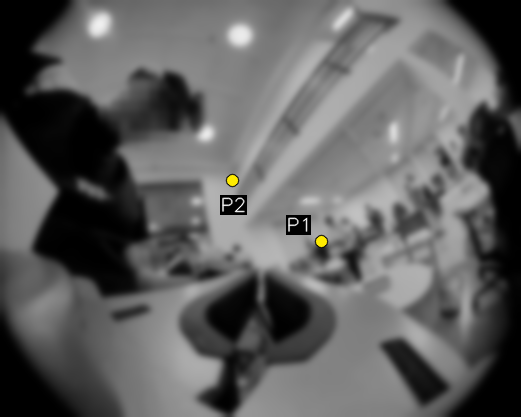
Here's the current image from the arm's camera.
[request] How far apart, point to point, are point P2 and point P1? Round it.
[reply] Around 5.2 m
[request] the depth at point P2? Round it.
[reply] Around 4.8 m
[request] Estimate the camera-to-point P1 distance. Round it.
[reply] Around 5.8 m
